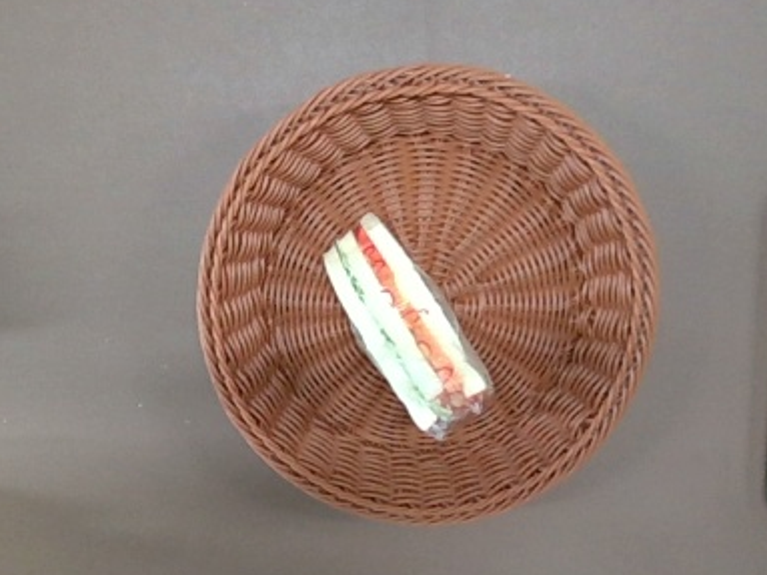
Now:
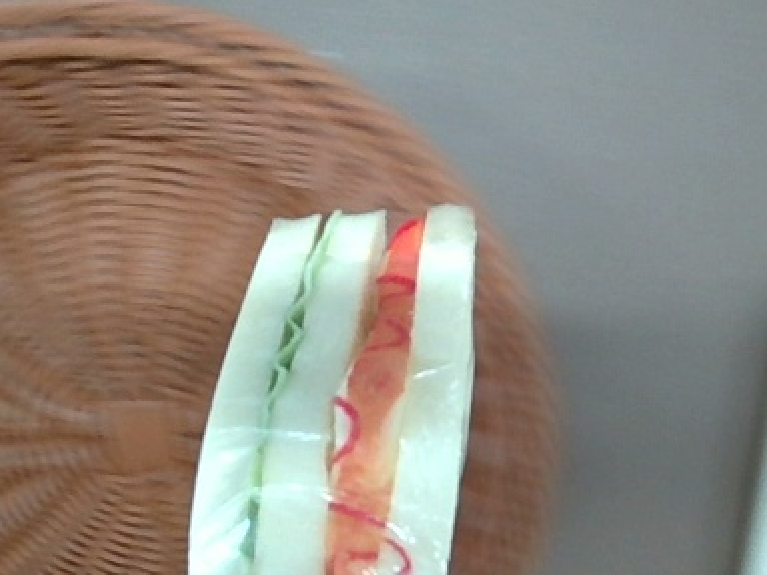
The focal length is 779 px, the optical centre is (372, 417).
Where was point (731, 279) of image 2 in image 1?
[754, 175]
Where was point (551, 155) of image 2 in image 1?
[641, 116]
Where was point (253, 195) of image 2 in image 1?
[476, 159]
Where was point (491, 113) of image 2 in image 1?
[605, 96]
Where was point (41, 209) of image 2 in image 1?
[357, 181]
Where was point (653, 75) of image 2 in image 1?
[696, 63]
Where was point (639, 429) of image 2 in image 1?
[707, 272]
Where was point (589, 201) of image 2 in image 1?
[665, 139]
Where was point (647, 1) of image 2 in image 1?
[689, 22]
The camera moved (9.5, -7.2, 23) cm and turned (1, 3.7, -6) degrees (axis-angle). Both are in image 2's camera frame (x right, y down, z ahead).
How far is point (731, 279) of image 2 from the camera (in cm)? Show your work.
In image 1: (754, 175)
Lens distortion: small
With the camera's turn undone = (754, 175) rotated by (-1, -3.7, 6) degrees = (713, 234)
Shift in y = 234 - 279 = -45 px
Pixels from centre = 234 - 417 = -183 px
Depth = (focal length · move down - pixels from centre · move ahead) / shift = (779 · (-7.2) - (-183) · 23) / (-45) = (-5608.8 - (-4209)) / (-45) = -1399.8 / (-45) = 31.1 cm
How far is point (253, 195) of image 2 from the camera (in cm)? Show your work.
In image 1: (476, 159)
Lens distortion: small
With the camera's turn undone = (476, 159) rotated by (-1, -3.7, 6) degrees = (450, 185)
Shift in x = 450 - 253 = 197 px
Pixels from centre = 450 - 372 = 78 px
Depth = (focal length · move right - pixels from centre · move ahead) / shift = (779 · 9.5 - 78 · 23) / 197 = (7400.5 - 1794) / 197 = 5606.5 / 197 = 28.5 cm
